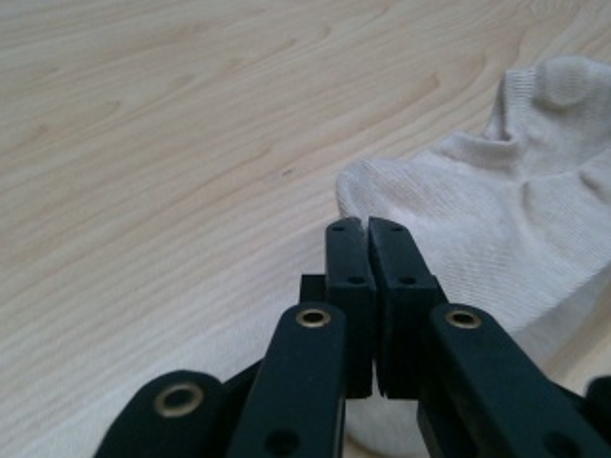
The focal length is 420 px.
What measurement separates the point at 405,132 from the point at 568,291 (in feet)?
0.458

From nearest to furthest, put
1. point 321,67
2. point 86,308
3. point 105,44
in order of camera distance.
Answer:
point 86,308 → point 321,67 → point 105,44

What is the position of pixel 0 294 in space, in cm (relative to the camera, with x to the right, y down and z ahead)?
(-12.5, 2.7, 17.4)

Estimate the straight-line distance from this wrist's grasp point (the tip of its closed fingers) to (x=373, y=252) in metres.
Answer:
0.016

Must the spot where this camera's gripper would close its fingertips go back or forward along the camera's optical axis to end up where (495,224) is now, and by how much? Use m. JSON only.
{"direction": "forward", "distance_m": 0.029}

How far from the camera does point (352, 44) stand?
1.005ft

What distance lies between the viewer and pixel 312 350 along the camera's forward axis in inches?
2.54

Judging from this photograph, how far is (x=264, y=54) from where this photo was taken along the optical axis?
29.7cm

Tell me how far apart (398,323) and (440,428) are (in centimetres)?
1.9

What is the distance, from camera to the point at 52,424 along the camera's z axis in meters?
0.142

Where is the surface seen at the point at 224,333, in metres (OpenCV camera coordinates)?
(-0.031, 0.040, 0.162)

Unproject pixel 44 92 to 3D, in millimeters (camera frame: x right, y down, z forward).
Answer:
(-165, -86, 267)

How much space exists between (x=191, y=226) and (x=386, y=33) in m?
0.225

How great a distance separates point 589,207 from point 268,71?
0.210 m

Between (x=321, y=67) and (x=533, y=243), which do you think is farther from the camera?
(x=321, y=67)

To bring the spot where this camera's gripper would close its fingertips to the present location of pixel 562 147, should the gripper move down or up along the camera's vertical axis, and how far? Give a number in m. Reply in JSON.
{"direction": "up", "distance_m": 0.042}

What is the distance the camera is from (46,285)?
17.7 cm

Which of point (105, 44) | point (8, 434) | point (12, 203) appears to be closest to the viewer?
point (8, 434)

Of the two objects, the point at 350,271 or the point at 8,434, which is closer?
the point at 350,271

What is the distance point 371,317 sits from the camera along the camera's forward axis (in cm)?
8.0

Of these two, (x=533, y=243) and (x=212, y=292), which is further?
(x=212, y=292)

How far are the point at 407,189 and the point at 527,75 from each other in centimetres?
8.0

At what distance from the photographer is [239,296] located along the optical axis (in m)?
0.172

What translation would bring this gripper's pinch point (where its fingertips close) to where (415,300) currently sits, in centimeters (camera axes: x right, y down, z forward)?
(0.6, 0.6, -3.5)

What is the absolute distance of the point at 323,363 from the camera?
6.1cm

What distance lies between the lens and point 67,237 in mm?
193

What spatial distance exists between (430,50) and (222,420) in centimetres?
30.7
